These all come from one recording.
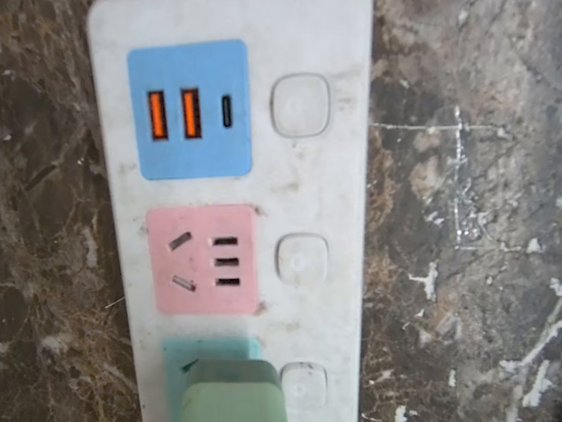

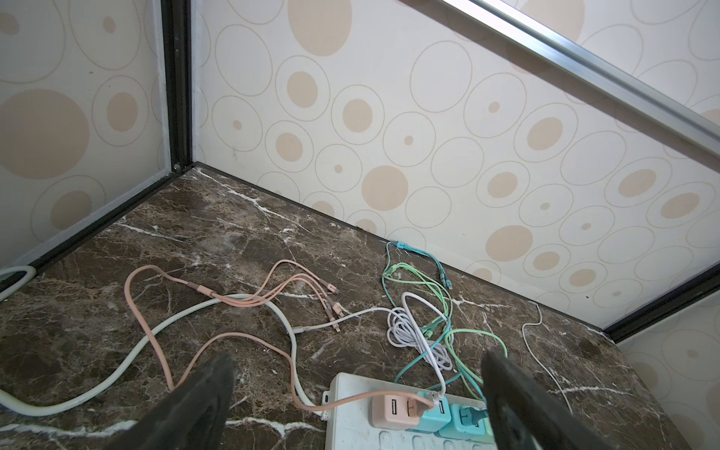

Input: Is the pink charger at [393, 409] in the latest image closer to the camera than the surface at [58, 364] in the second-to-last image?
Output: Nope
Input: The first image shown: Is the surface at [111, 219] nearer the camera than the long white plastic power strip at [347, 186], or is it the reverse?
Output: The long white plastic power strip at [347, 186]
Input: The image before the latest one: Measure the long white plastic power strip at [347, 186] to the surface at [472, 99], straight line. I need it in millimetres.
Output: 57 millimeters
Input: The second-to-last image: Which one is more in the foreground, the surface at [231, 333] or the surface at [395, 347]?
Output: The surface at [231, 333]
